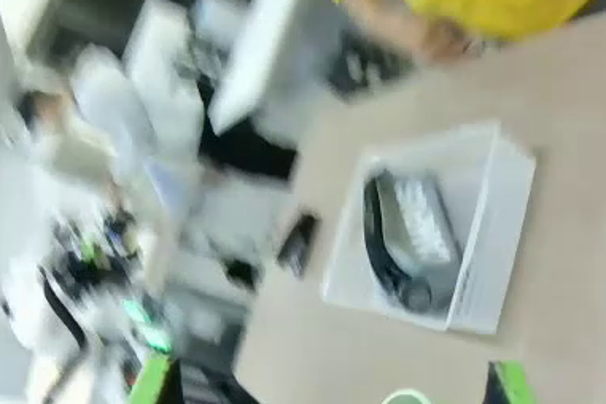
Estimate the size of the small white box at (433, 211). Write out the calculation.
Real size ~ 22.0 cm
Edge pixels: (406, 320), (454, 129)
Size in pixels = sqrt((454 - 406)**2 + (320 - 129)**2) = 197 px
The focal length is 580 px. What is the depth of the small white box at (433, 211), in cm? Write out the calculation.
Depth = focal length * real size / size in pixels = 580 * 22.0 / 197 = 64.8 cm
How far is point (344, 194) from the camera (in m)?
1.007
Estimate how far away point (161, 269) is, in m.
2.467
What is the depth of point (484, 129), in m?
0.580
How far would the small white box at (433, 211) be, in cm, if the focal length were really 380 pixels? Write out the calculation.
Depth = focal length * real size / size in pixels = 380 * 22.0 / 197 = 42.4 cm
